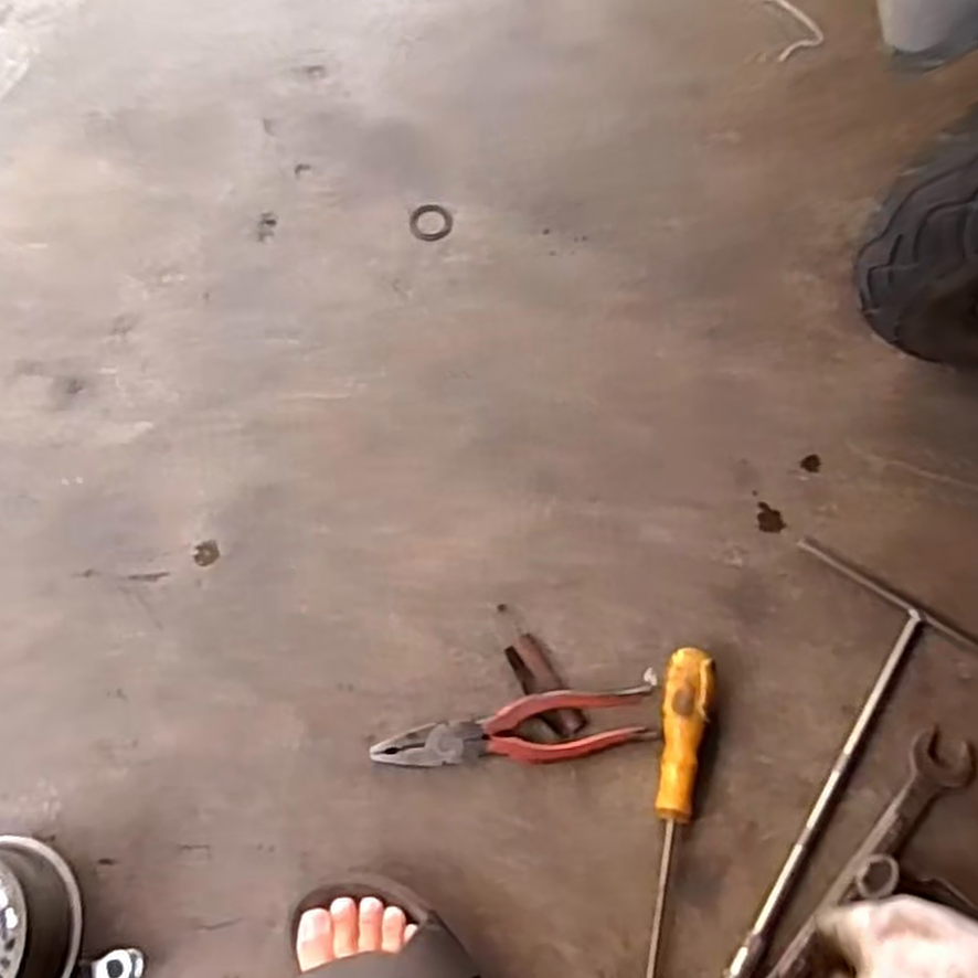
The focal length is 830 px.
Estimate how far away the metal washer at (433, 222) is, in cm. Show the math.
Edges: (408, 222), (453, 222)
True size across the view ≈ 4.0 cm
Apparent size = 453 - 408 = 45 px
Distance = focal length * true size / apparent size = 830 * 4.0 / 45 = 73.8 cm
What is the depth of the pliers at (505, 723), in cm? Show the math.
Edges: (380, 763), (645, 726)
True size across the view ≈ 18.7 cm
Apparent size = sqrt((645 - 380)^2 + (763 - 726)^2) = 268 px
Distance = focal length * true size / apparent size = 830 * 18.7 / 268 = 57.9 cm
